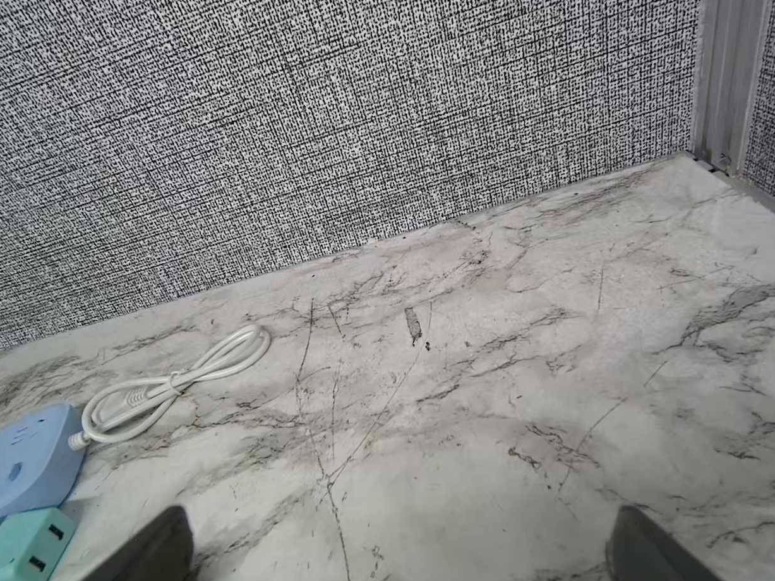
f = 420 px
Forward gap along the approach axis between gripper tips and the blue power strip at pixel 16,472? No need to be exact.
15 cm
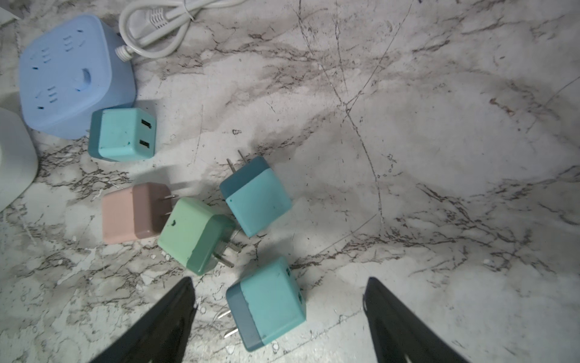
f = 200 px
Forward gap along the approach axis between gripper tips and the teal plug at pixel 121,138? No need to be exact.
11 cm
